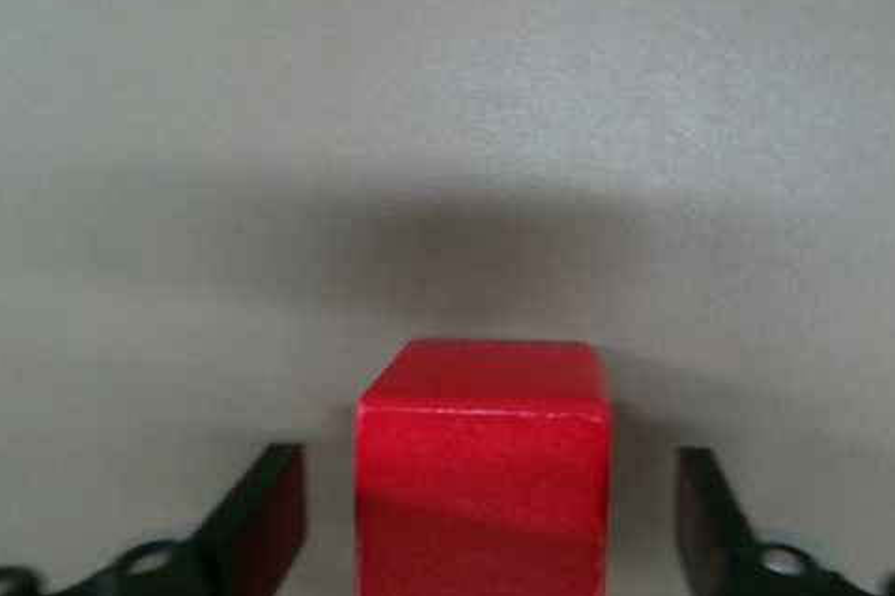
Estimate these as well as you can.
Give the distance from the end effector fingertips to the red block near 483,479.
2.8cm
